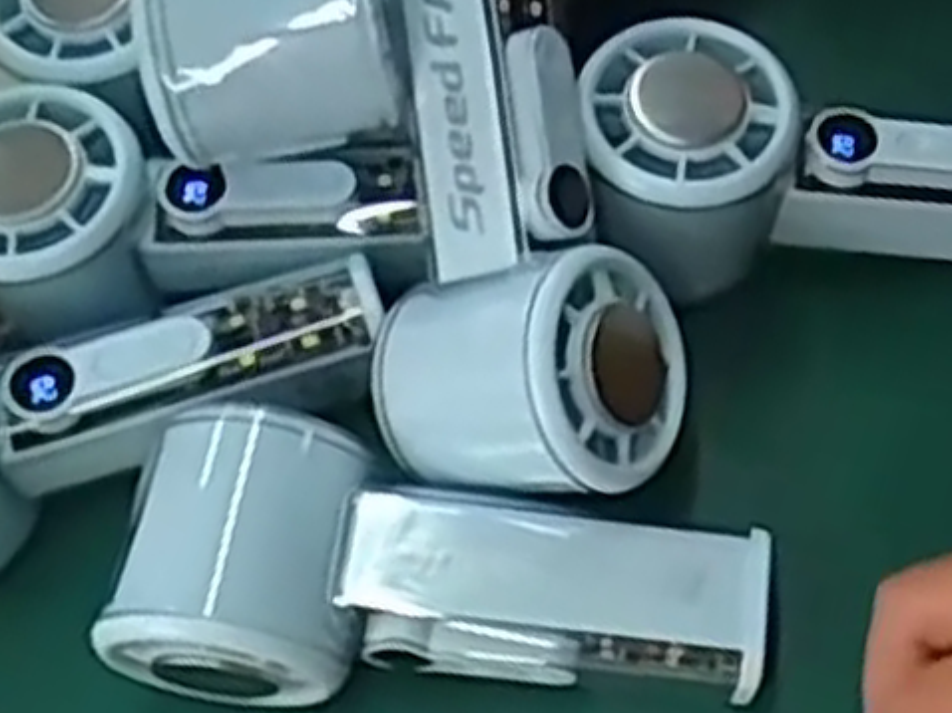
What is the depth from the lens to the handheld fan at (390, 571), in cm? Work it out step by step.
Edge pixels: (132, 524), (763, 683)
Physical size parallel to the image plane ≈ 15.6 cm
Size in the image = √((763 − 132)² + (683 − 524)²) = 651 px
Focal length ≈ 1490 px
Distance from the camera = focal length × physical size / size in the image = 1490 × 15.6 / 651 = 35.7 cm
